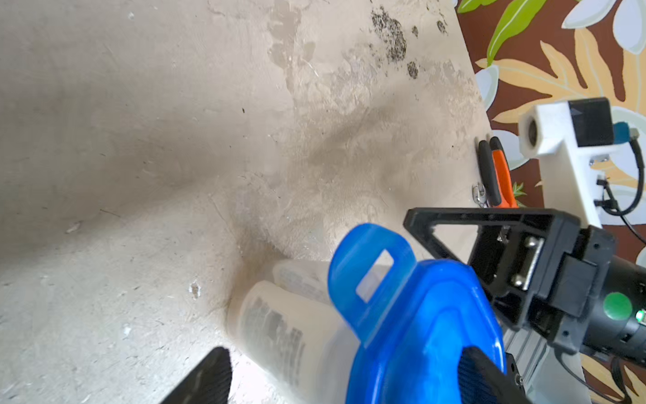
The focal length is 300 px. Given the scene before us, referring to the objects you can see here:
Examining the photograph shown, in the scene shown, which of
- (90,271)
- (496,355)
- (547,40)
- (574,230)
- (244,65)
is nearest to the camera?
(496,355)

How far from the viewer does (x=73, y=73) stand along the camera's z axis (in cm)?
18.1

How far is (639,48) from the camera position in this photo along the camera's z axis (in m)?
0.323

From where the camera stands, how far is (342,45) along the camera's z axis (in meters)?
0.288

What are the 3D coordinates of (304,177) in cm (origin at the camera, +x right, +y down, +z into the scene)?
(-1.4, -1.9, 25.4)

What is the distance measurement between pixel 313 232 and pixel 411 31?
25.6 cm

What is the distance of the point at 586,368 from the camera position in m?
0.515

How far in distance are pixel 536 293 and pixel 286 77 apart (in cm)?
22.5

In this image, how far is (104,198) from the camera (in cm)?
18.3

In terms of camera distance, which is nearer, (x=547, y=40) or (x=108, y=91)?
(x=108, y=91)

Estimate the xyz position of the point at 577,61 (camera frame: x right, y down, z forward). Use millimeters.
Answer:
(342, -176, 372)

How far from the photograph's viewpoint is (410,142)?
0.329m

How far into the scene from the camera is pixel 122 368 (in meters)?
0.182

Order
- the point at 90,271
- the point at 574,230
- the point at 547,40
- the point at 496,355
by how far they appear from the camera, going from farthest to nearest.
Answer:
the point at 547,40 > the point at 90,271 > the point at 574,230 > the point at 496,355

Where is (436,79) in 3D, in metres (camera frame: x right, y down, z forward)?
(0.143, -0.143, 0.365)

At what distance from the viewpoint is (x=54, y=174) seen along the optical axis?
0.568 feet

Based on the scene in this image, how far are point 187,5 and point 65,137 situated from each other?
4.37 inches

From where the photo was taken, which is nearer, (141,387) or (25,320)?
(25,320)

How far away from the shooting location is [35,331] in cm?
16.5

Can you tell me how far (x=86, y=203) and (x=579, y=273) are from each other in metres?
0.267

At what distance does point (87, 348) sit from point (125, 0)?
0.190m

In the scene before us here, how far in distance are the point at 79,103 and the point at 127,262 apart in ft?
0.286

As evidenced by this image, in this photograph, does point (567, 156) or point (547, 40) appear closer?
point (567, 156)
